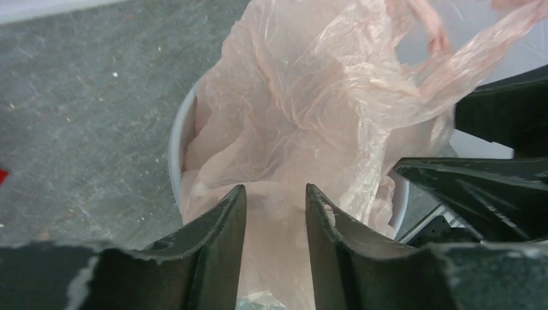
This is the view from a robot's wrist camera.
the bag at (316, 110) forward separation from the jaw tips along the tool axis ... 5.2cm.
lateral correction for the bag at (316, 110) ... Right.
